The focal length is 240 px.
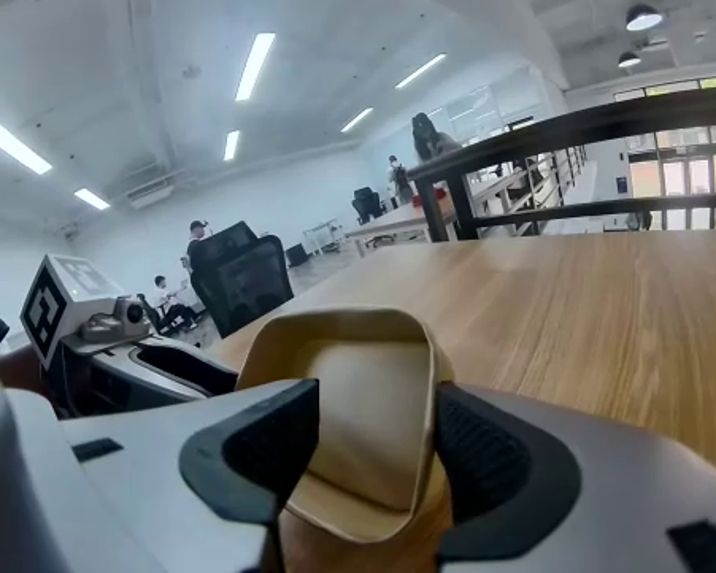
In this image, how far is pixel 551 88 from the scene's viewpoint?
309.2 centimetres

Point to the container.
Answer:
(354,416)

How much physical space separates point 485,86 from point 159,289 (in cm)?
796.4

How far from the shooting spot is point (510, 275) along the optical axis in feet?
1.32

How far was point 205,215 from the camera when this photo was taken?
15.821 feet

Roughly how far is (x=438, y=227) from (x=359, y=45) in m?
4.54

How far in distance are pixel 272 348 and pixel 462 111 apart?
6.11 m

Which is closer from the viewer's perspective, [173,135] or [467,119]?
[173,135]

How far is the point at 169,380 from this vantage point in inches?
5.56

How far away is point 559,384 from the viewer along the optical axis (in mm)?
187

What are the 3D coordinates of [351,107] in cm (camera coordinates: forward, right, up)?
(504.6, -21.7, 445.5)

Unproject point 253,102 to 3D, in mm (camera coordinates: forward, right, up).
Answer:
(3574, -2027, 3385)

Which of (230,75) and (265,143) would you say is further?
(265,143)

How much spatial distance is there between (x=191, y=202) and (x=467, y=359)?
20.238ft

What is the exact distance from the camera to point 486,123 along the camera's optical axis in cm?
402.7

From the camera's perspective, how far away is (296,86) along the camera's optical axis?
363.4 cm

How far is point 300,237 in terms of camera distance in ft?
19.37

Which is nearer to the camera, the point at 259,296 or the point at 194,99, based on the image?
the point at 259,296
